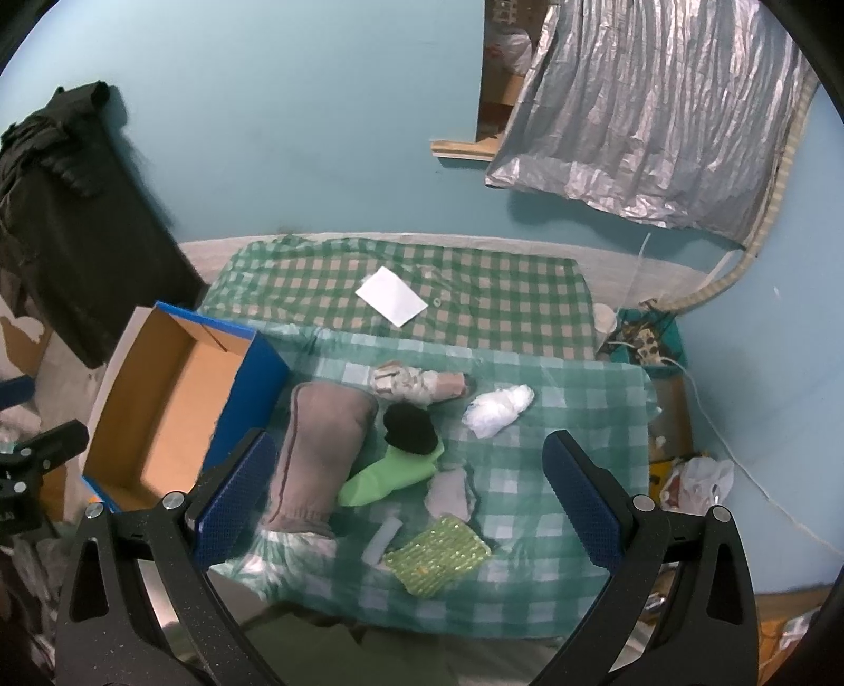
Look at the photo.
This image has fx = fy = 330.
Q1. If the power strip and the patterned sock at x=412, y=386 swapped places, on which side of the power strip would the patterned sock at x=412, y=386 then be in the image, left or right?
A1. right

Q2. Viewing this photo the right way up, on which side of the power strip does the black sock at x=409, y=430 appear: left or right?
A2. left

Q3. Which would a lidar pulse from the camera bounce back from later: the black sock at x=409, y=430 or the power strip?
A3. the power strip

